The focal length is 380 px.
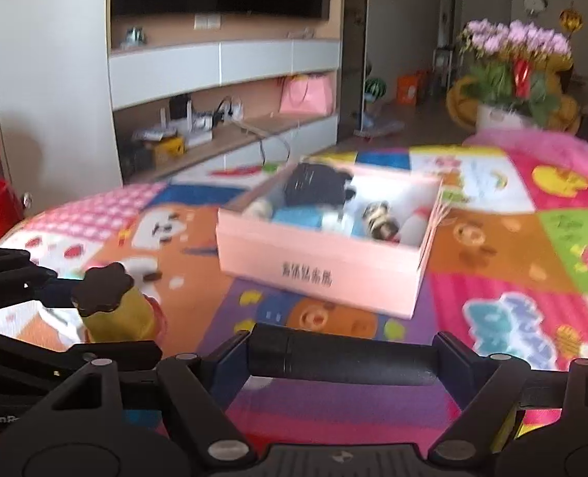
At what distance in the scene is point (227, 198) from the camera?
55.9 centimetres

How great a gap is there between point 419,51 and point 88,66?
457.0cm

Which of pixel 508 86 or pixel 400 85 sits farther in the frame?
pixel 400 85

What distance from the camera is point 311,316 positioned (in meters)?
0.33

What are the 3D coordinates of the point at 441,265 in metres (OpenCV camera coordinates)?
(0.159, 0.029, 0.395)

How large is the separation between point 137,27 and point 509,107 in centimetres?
144.4

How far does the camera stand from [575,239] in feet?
1.44

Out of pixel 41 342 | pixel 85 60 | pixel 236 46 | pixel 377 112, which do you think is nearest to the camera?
pixel 41 342

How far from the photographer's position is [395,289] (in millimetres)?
317

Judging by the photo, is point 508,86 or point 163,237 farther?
point 508,86

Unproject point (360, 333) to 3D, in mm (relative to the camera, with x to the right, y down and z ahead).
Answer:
(54, 80, 312)

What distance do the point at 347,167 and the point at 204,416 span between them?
432 mm

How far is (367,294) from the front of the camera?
33.0 cm

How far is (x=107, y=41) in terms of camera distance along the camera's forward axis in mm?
1084

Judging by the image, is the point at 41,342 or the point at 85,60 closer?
the point at 41,342

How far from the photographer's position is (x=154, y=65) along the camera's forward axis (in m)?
1.31

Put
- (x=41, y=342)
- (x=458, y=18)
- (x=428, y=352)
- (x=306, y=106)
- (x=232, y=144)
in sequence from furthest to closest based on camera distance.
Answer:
(x=458, y=18) > (x=306, y=106) > (x=232, y=144) > (x=41, y=342) > (x=428, y=352)

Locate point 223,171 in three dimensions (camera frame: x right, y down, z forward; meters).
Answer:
(-0.124, -0.116, 0.652)

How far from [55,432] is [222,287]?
12.80 inches

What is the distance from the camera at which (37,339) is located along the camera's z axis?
30.4 cm

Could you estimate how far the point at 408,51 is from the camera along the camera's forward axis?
418.2 centimetres

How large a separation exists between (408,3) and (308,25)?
2.47 metres

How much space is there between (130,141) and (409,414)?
5.234 ft
